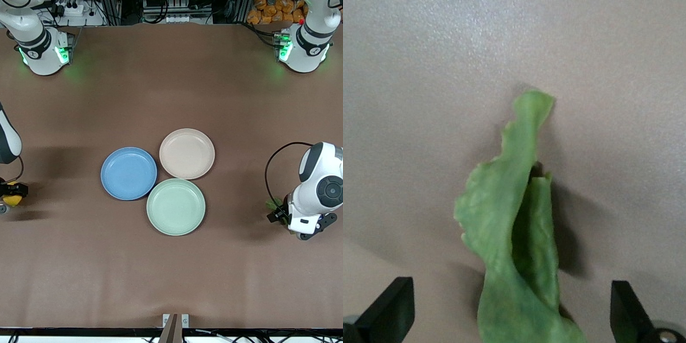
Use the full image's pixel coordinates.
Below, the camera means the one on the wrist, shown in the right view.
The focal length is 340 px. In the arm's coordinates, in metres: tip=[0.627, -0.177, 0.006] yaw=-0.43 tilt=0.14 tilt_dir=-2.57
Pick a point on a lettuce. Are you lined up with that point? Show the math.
Lettuce: at (518, 279)
Spot straight below the gripper: (513, 296)
Offset right in the image ~ 0.008 m
Offset up in the image ~ 0.024 m
Image right, in the arm's axes = (cos(yaw), sin(yaw)) = (cos(-0.43), sin(-0.43)) = (0.909, -0.417)
Image up, in the arm's axes = (-sin(yaw), cos(yaw)) = (0.417, 0.909)
Move = offset right * image right + offset up * image up = 0.008 * (0.909, -0.417) + 0.024 * (0.417, 0.909) = (0.017, 0.018) m
New position = tip + move = (0.627, -0.177) + (0.017, 0.018) = (0.644, -0.159) m
Length of the move = sqrt(0.017**2 + 0.018**2) = 0.025 m
Lined up (within 0.02 m)? 0.025 >= 0.02, so no
